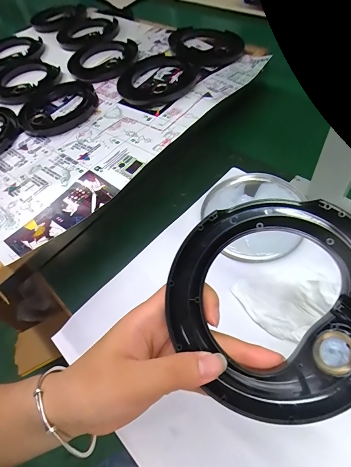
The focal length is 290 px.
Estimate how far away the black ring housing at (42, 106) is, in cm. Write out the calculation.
Endpoints: (21, 127), (95, 90)
Real span ~ 13.5 cm
Apparent span = sqrt((95 - 21)**2 + (127 - 90)**2) = 83 px
Distance from the camera = focal length * real span / apparent span = 290 * 13.5 / 83 = 47.2 cm
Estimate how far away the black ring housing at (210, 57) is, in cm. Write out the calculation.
Endpoints: (168, 41), (244, 48)
Real span ~ 13.7 cm
Apparent span = sqrt((244 - 168)**2 + (48 - 41)**2) = 76 px
Distance from the camera = focal length * real span / apparent span = 290 * 13.7 / 76 = 52.3 cm
